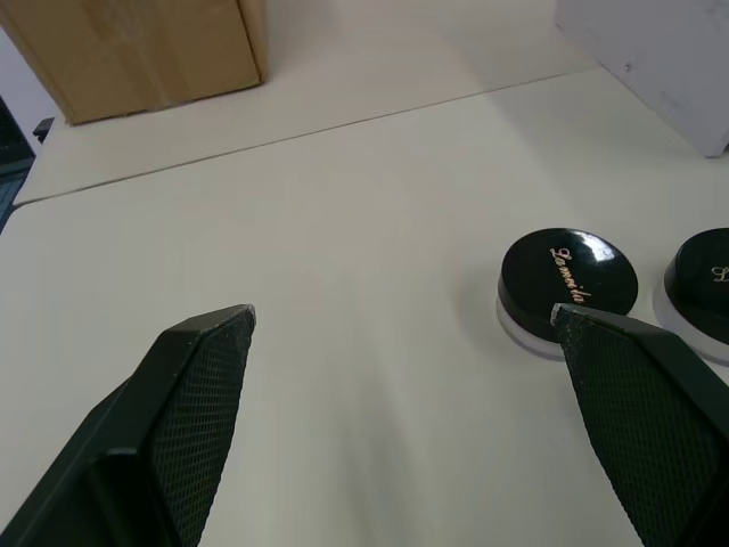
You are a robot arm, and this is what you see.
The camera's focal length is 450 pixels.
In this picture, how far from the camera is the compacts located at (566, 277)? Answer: The camera is 7.0 inches from the compacts located at (566, 277).
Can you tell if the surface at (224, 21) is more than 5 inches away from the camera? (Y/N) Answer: Y
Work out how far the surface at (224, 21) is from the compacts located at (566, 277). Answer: roughly 11.3 inches
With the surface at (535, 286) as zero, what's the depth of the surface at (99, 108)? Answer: by 6.5 inches
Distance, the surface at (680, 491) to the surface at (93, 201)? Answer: Around 13.6 inches, point to point.
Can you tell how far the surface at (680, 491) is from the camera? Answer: The depth is 2.4 inches.
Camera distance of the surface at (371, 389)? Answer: Looks like 7.6 inches.
